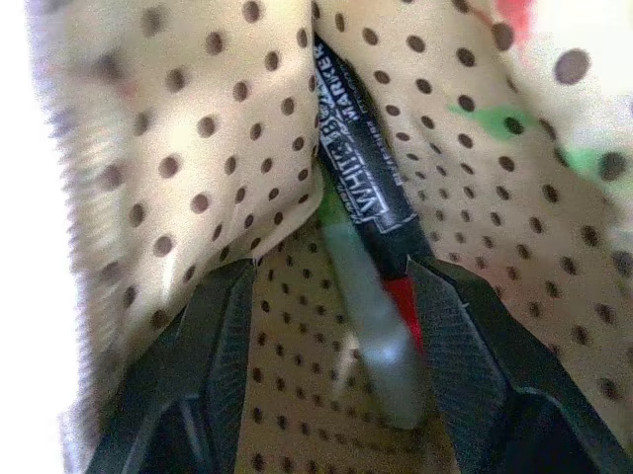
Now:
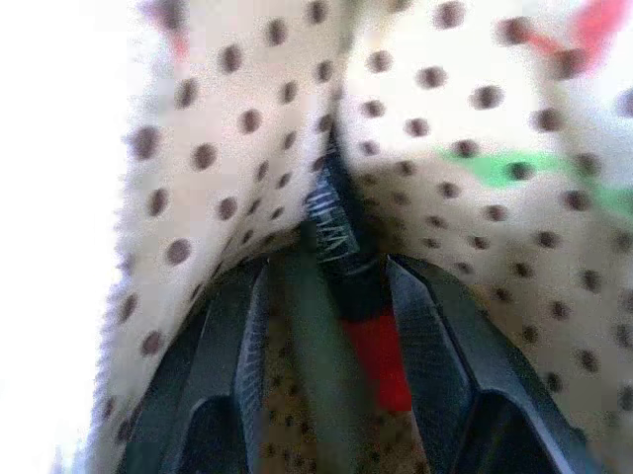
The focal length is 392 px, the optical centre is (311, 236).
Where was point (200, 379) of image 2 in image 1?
on the gripper
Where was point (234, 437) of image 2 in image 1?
on the gripper
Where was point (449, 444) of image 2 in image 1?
on the gripper
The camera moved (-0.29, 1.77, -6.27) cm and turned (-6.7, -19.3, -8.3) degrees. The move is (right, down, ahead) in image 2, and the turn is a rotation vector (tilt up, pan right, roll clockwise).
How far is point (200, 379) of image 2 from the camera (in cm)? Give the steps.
In image 1: it moves with the camera, so can't triangulate
Estimated depth ≈ 5.9 cm
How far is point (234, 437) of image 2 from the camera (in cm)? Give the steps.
In image 1: it moves with the camera, so can't triangulate
Estimated depth ≈ 6.1 cm
